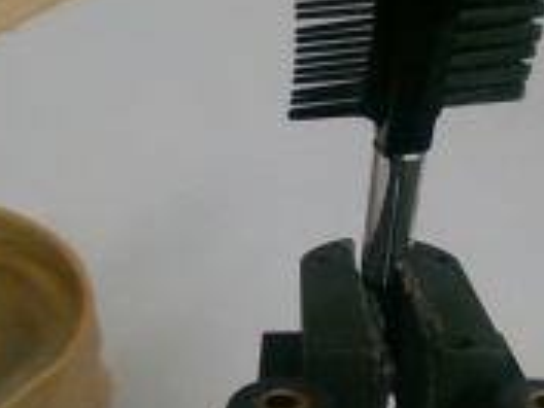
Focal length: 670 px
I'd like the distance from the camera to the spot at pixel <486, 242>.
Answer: 0.324 meters
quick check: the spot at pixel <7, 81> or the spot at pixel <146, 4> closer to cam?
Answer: the spot at pixel <7, 81>
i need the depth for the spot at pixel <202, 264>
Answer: 0.293 meters
